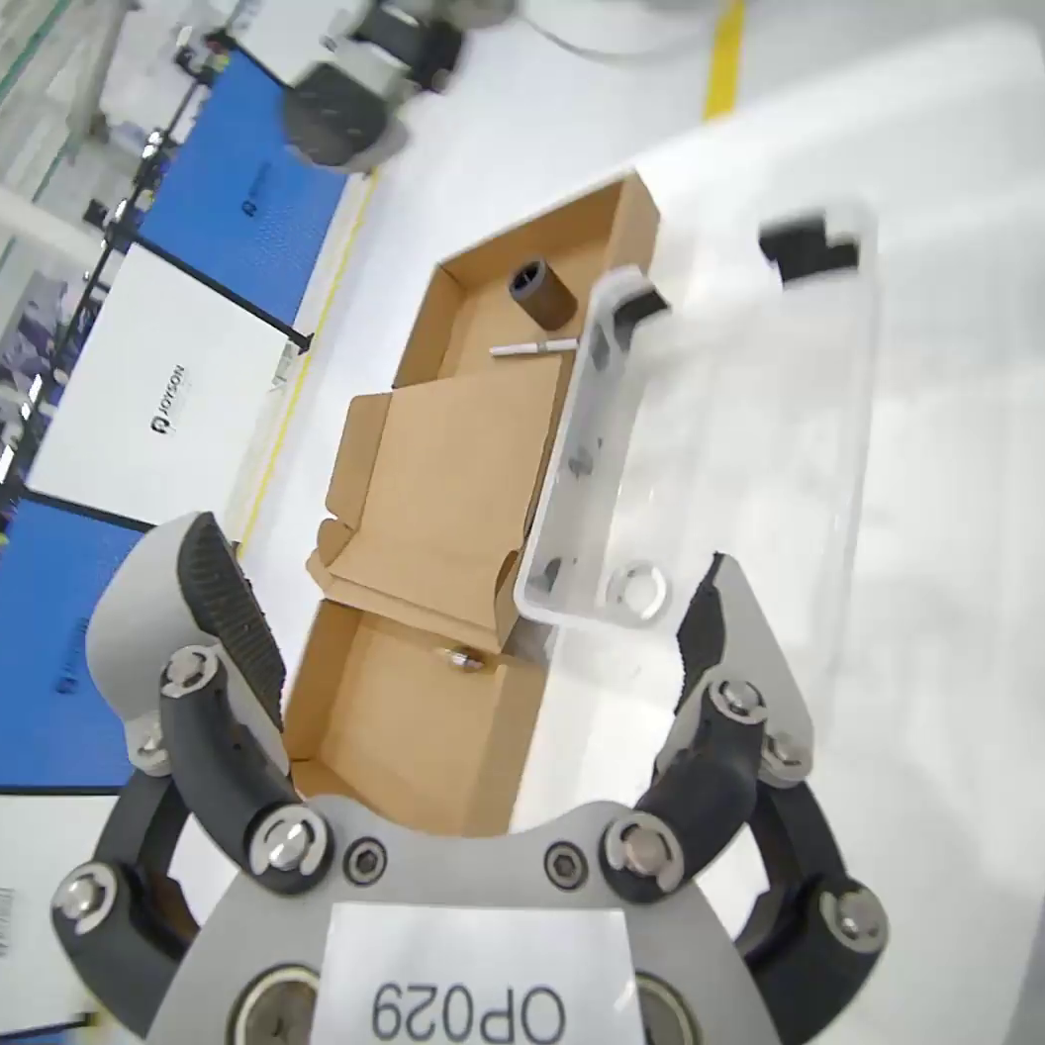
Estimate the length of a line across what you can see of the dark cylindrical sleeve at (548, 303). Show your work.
Actual size ≈ 8.2 cm
Opposite edges: (519, 269), (566, 324)
Size in the image = √((566 - 519)² + (324 - 269)²) = 72 px
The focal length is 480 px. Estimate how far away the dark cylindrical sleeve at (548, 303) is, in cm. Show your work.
Distance = focal length · actual size / size in the image = 480 · 8.2 / 72 = 54.7 cm
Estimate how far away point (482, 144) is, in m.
2.322
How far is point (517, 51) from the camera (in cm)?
238.8
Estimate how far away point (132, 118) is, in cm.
378.9
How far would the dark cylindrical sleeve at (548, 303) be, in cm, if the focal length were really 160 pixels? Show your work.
Distance = focal length · actual size / size in the image = 160 · 8.2 / 72 = 18.2 cm
